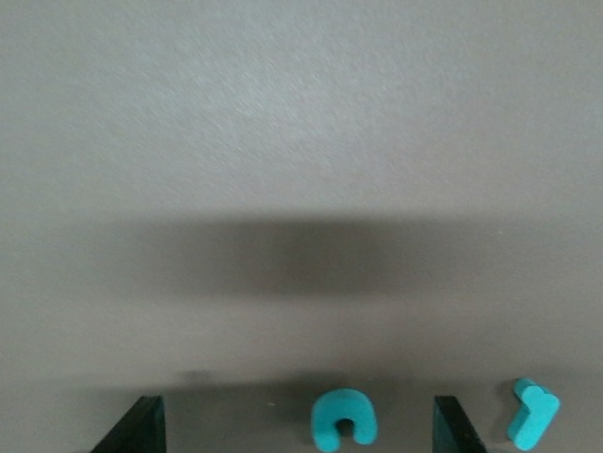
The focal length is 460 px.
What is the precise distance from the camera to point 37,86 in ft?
0.54

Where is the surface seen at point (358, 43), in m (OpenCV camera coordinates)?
(0.021, -0.066, 0.163)

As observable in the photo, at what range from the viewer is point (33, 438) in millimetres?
181

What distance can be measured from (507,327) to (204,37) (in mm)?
157

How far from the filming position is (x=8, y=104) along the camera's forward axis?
166 millimetres

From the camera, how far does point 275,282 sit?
0.17 meters

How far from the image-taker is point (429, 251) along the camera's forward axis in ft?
0.56

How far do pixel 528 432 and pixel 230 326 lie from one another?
124 millimetres

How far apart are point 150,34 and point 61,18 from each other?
0.100 ft

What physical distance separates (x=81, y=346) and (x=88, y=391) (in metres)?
0.02

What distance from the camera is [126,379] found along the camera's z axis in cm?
17.8

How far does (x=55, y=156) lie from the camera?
0.17 m

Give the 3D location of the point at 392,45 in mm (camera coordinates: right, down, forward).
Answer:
(33, -65, 163)

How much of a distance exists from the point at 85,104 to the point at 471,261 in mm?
153

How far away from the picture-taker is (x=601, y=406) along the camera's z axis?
0.18 meters

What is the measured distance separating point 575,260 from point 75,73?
0.20m

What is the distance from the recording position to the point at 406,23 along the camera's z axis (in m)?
0.16

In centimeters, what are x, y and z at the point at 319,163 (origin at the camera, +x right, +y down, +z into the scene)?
(0.7, -2.3, 16.8)
